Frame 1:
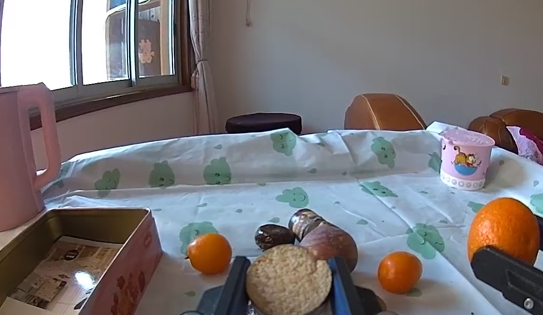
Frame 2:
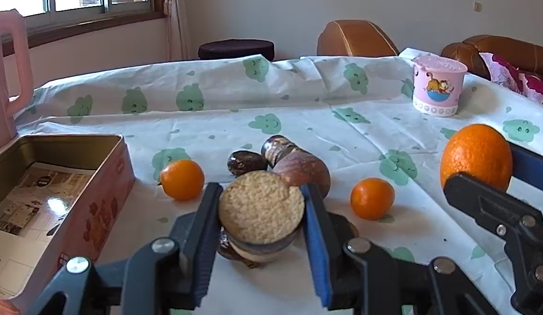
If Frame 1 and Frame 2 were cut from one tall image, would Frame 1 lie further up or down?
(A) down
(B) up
B
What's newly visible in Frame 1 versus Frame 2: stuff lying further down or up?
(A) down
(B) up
B
